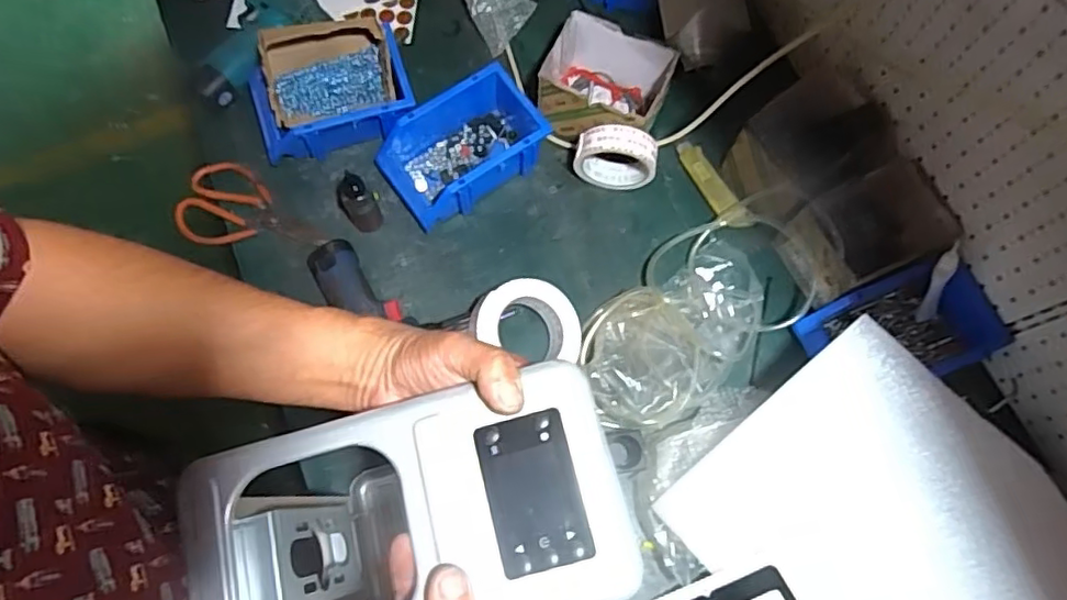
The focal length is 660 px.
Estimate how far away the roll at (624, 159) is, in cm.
77.3
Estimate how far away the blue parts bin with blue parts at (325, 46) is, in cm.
77.5
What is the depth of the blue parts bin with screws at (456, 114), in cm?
78.6
